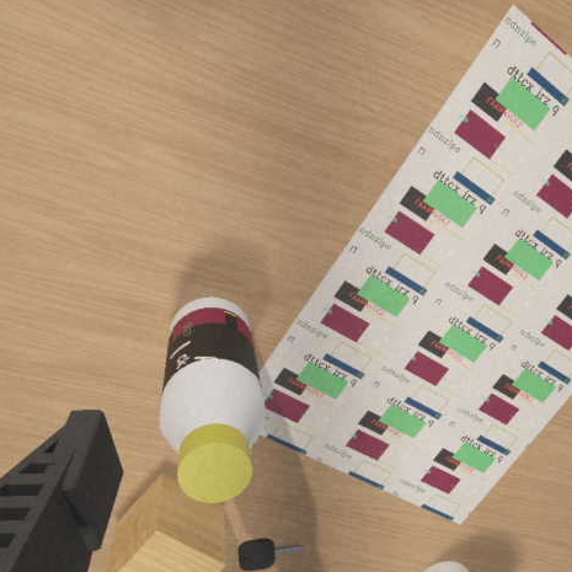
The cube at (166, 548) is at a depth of 34 centimetres.
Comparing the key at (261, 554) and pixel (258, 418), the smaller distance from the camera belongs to pixel (258, 418).
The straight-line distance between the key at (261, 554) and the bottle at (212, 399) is 22 centimetres.
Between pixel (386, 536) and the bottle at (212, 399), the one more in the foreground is the bottle at (212, 399).
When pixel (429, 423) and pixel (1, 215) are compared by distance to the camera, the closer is pixel (1, 215).
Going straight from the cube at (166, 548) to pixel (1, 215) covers 21 centimetres.
